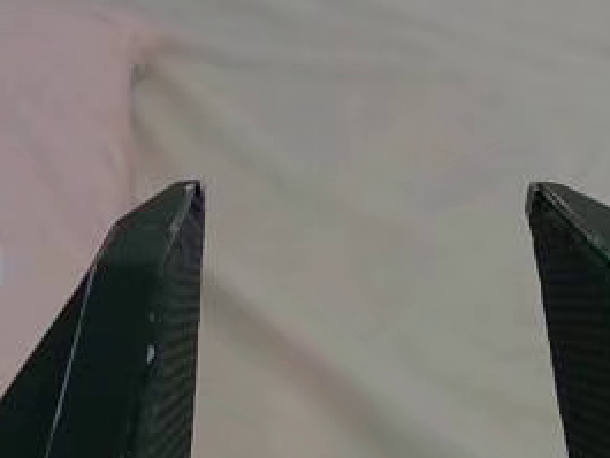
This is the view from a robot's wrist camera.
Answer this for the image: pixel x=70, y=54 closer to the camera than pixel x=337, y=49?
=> Yes
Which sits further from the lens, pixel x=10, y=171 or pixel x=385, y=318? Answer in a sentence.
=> Of the pair pixel x=385, y=318 and pixel x=10, y=171, the one farther out is pixel x=385, y=318.
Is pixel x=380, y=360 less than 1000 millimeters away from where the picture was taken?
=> Yes
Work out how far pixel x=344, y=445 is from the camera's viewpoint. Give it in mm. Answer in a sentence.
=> The camera depth at pixel x=344, y=445 is 463 millimeters.
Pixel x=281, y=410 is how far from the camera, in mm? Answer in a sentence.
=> Pixel x=281, y=410 has a depth from the camera of 471 millimeters.
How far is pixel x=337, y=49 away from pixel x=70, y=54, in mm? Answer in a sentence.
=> The segment joining pixel x=337, y=49 and pixel x=70, y=54 has a length of 220 millimeters.
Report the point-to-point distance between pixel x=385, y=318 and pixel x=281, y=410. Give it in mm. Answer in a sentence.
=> Between pixel x=385, y=318 and pixel x=281, y=410, the distance is 78 millimeters.
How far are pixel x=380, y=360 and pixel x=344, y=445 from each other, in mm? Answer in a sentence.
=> The segment joining pixel x=380, y=360 and pixel x=344, y=445 has a length of 51 millimeters.
